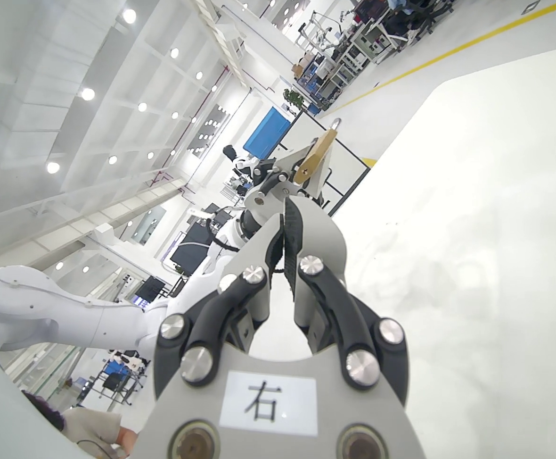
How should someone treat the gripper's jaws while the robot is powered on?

Keep fingers clear of the jaws.

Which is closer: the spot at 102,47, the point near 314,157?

the point near 314,157

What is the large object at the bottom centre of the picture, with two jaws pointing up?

It is a robot gripper with grey and black linkages.

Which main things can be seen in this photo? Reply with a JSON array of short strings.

["robot gripper", "white robot arm", "white tabletop", "ceiling lights", "monitors", "green plant", "yellow floor line", "person"]

